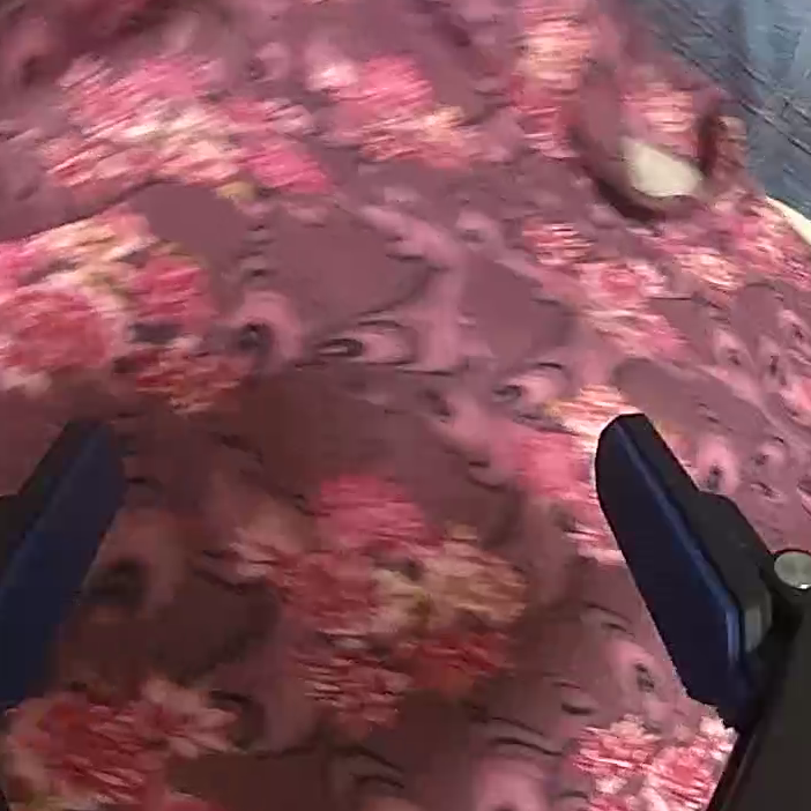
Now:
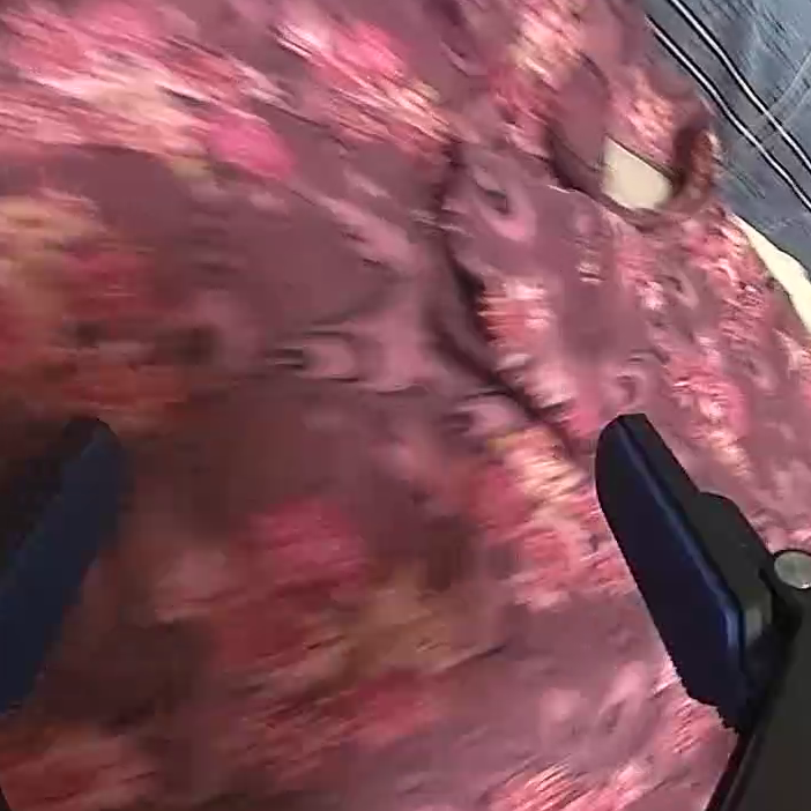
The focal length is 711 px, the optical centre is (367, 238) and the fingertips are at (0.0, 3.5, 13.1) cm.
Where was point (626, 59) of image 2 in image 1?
[635, 59]
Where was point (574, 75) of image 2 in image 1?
[586, 80]
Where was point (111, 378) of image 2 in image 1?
[174, 369]
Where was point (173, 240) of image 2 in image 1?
[225, 252]
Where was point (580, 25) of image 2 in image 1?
[584, 33]
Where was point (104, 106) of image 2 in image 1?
[153, 146]
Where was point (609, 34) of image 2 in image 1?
[613, 37]
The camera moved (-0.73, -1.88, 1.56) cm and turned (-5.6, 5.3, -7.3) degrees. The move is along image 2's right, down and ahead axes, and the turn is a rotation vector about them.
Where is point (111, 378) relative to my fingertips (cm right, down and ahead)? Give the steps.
Match in image 1: (174, 369)
Lens distortion: large, but it has little effect on this depth
With the camera's turn undone = (174, 369) rotated by (5.6, -5.3, 7.3) degrees = (93, 271)
Shift in y = 271 - 378 = -107 px
Pixels from centre = 271 - 238 = 33 px
Depth = (focal length × move down - pixels from centre × move ahead) / shift = (711 × (-1.88) - 33 × 1.56) / (-107) = (-1336.68 - 51.48) / (-107) = -1388.16 / (-107) = 13.0 cm
Right of the camera ≈ -5.0 cm
Down from the camera ≈ 2.7 cm
From the fingertips = (right, down, depth) - fingertips = (-5.0, 2.7, 13.0) - (0.0, 3.5, 13.1) = (-5.0, -0.8, -0.1) cm
Is that point where the fingertips would close? maybe
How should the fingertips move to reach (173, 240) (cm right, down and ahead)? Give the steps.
Match in image 1: (225, 252)
Lens distortion: small
With the camera's turn undone = (225, 252) rotated by (5.6, -5.3, 7.3) degrees = (158, 159)
Shift in y = 159 - 240 = -81 px
Pixels from centre = 159 - 238 = -79 px
Depth = (focal length × move down - pixels from centre × move ahead) / shift = (711 × (-1.88) - (-79) × 1.56) / (-81) = (-1336.68 - (-123.24)) / (-81) = -1213.44 / (-81) = 15.0 cm
Right of the camera = (x - centre x) × depth / focal length = (173 - 367) × 15.0 / 711 = -4.1 cm
Down from the camera = (y - centre y) × depth / focal length = (240 - 238) × 15.0 / 711 = 0.0 cm
From the fingertips = (right, down, depth) - fingertips = (-4.1, 0.0, 15.0) - (0.0, 3.5, 13.1) = (-4.1, -3.5, 1.9) cm
Is that point where the fingertips would close? no
